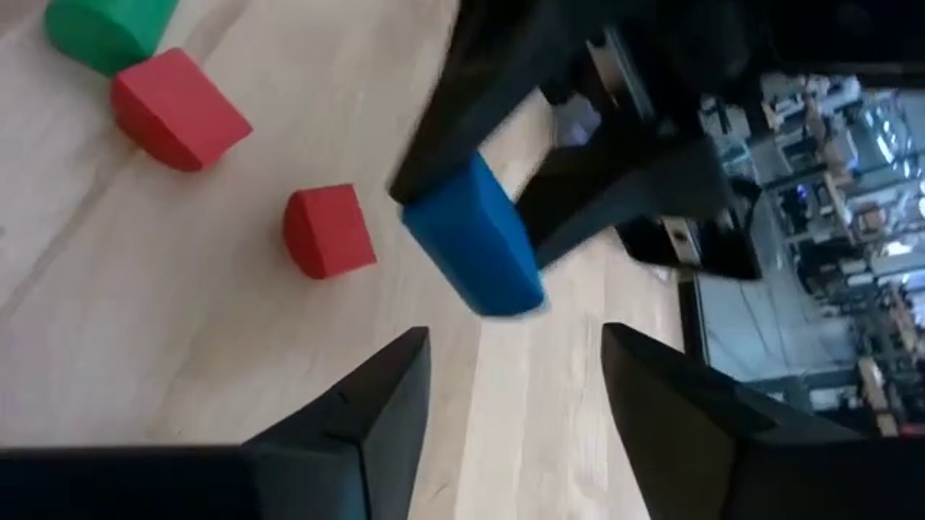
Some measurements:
Needed: the hand-frame displacement taking the fingertips to the blue block. Answer in cm. Just the number. Positive means left and up and forward.
Answer:
(+0.9, +2.2, -0.4)
